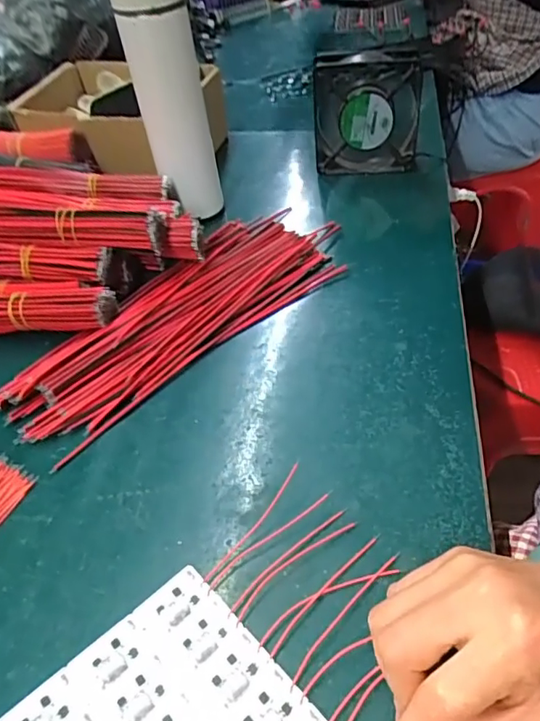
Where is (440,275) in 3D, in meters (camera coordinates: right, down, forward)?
(0.170, -0.084, 0.525)

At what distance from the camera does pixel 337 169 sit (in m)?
0.688

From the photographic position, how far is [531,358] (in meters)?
0.717

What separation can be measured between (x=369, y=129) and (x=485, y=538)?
1.696 feet

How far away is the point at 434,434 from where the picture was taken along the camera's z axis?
35.9 centimetres

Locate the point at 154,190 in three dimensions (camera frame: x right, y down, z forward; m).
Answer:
(-0.122, -0.179, 0.590)

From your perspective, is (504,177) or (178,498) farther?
(504,177)

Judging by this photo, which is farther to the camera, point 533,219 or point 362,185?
point 533,219

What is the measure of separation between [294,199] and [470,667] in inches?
21.72

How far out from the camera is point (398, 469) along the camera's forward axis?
342 mm

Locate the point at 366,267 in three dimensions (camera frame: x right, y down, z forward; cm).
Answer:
(9.6, -9.1, 52.6)

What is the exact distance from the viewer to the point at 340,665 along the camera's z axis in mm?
255

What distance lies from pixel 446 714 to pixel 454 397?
0.232 meters

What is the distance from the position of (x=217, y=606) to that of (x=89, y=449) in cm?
16.1

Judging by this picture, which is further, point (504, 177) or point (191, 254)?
point (504, 177)

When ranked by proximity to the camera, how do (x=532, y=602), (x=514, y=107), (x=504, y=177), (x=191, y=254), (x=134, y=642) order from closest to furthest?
(x=532, y=602)
(x=134, y=642)
(x=191, y=254)
(x=514, y=107)
(x=504, y=177)

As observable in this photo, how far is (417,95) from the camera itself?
594 millimetres

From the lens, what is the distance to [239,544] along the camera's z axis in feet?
1.029

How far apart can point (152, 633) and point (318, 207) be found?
1.659 feet

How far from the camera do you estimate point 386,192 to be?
680mm

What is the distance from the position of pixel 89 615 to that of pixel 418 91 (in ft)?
1.928

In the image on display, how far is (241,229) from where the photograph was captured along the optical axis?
1.898 feet

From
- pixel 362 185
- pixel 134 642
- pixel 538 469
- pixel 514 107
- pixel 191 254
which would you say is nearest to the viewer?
pixel 134 642
